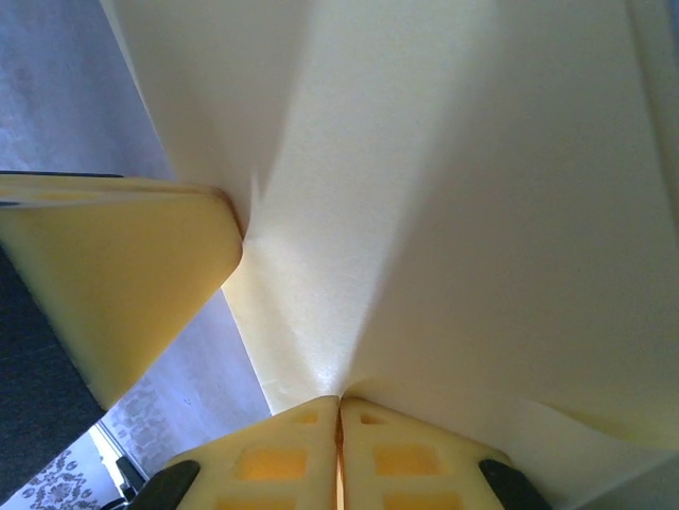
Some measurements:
Give me the depth of the spot at (x=194, y=32). In millimetres, please. Return JSON.
Answer: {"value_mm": 80}
Of the spot at (x=101, y=412) and the spot at (x=221, y=175), which one is farther from the camera? Return JSON.
Answer: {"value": "spot at (x=221, y=175)"}
Looking at this photo, what's the depth of the spot at (x=183, y=446), in millimetres? Return JSON.
Answer: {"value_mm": 228}
Range to the spot at (x=69, y=274), in millimetres? Return JSON.
Answer: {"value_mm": 60}
Looking at this photo, what's the depth of the spot at (x=74, y=261), in millimetres? Return JSON.
Answer: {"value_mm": 61}
